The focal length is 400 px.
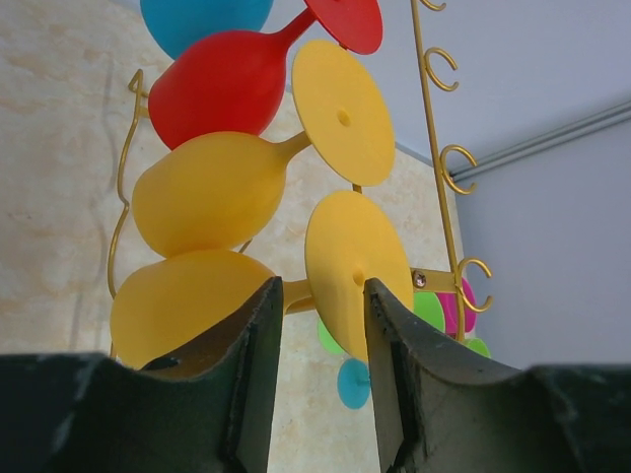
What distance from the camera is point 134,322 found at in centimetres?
22.7

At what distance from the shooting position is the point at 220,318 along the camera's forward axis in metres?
0.203

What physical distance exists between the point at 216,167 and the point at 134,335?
107mm

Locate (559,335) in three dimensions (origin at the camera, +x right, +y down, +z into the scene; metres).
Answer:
(0.520, 0.211, 0.828)

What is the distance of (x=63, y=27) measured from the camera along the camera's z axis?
445 mm

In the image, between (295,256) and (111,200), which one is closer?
(111,200)

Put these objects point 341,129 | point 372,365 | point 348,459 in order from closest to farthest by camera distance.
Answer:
1. point 372,365
2. point 341,129
3. point 348,459

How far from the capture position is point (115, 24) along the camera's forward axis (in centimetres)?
48.9

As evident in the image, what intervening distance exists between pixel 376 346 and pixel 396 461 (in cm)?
3.2

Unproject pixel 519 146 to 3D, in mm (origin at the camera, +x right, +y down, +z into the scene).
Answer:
(492, -216, 939)

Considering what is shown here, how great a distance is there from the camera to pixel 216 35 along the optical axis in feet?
0.877

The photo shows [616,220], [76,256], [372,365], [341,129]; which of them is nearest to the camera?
[372,365]

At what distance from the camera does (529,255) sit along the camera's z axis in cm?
90.2

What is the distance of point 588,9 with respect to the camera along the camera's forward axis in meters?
0.577

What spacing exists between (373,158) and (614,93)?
845 mm

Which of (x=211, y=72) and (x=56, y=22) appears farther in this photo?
(x=56, y=22)

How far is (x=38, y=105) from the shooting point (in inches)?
16.08

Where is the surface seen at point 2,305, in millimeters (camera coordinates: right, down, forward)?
(-277, 61, 351)

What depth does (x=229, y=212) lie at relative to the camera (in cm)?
22.9

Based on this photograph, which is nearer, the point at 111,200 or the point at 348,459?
the point at 111,200

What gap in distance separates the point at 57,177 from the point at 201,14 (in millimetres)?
237

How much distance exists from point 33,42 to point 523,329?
0.989 m

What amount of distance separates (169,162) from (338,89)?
0.118m
